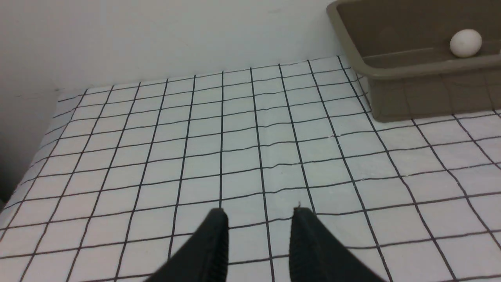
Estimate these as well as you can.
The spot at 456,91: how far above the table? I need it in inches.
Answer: Around 1.8 in.
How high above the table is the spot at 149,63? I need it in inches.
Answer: Around 1.2 in.
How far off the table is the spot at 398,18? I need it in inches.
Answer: Around 2.3 in.
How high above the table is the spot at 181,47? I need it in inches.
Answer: Around 2.0 in.
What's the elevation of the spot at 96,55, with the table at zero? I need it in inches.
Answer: Around 2.2 in.
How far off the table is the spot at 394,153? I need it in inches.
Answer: Around 0.0 in.
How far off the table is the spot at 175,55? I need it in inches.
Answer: Around 1.5 in.
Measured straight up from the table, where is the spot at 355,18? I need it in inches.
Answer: Around 2.6 in.
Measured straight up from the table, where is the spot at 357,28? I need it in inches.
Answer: Around 2.0 in.
